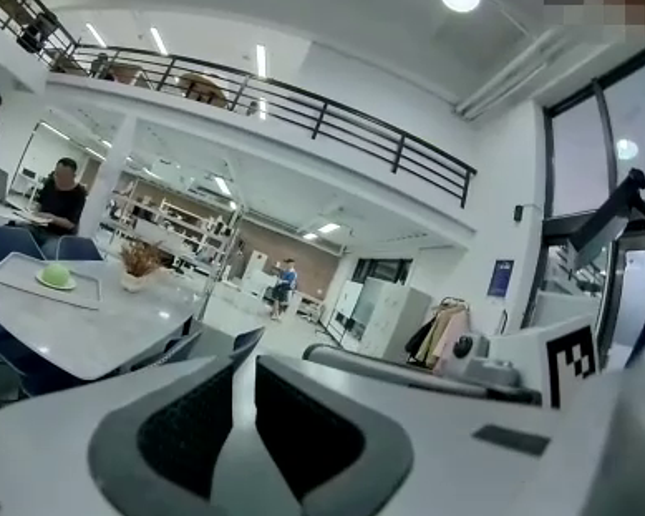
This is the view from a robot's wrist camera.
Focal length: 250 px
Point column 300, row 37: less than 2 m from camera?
Nope
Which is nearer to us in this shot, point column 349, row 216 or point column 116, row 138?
Point column 116, row 138
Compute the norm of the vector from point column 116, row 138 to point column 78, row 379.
Approx. 3.82 m
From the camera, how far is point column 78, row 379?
Approx. 0.33 m
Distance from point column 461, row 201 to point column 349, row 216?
Approx. 1.99 m
